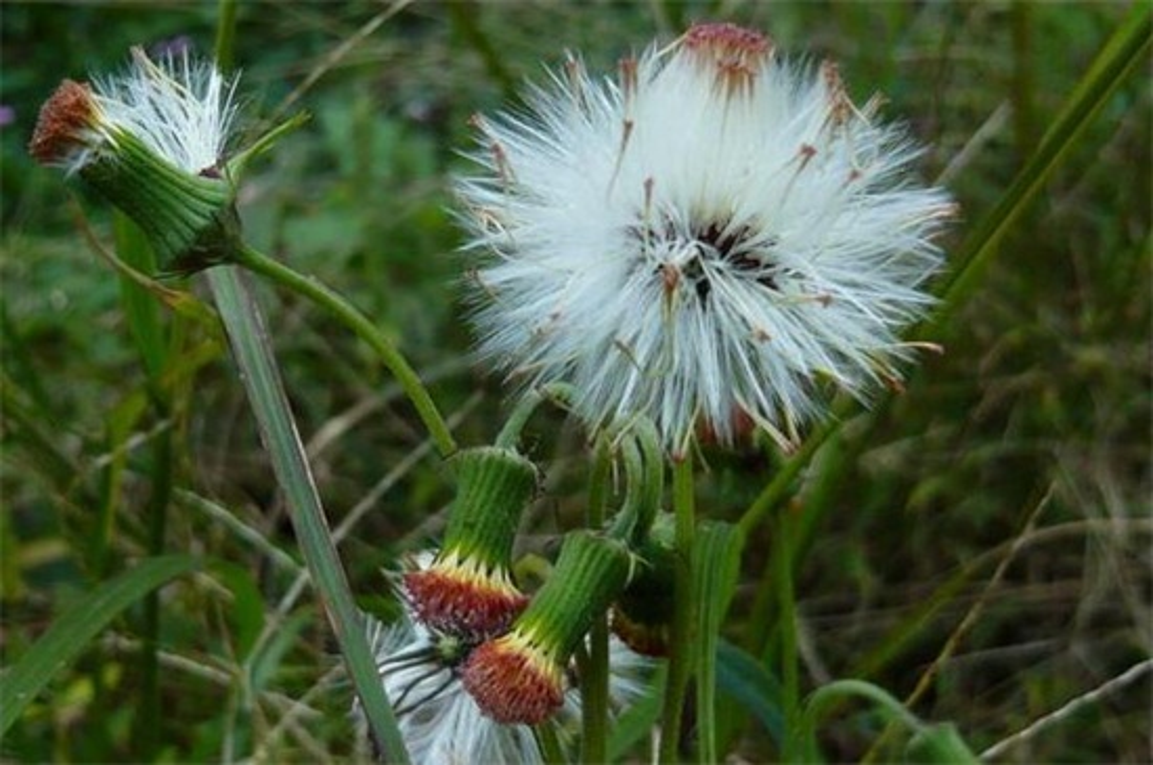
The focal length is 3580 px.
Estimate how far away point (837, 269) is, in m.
0.230
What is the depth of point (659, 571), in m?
0.230
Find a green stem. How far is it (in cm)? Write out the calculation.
Pixel: (300, 493)
Opposite edges: (221, 267), (397, 761)
Size in the image = sqrt((397 - 221)^2 + (761 - 267)^2) = 524 px
Actual size: about 3.4 cm
Distance = focal length * actual size / size in the image = 3580 * 3.4 / 524 = 23.2 cm
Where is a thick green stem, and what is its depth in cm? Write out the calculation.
Pixel: (680, 613)
Opposite edges: (671, 761), (688, 457)
Size in the image = sqrt((688 - 671)^2 + (761 - 457)^2) = 304 px
Actual size: about 2.0 cm
Distance = focal length * actual size / size in the image = 3580 * 2.0 / 304 = 23.6 cm
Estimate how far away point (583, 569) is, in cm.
22.3
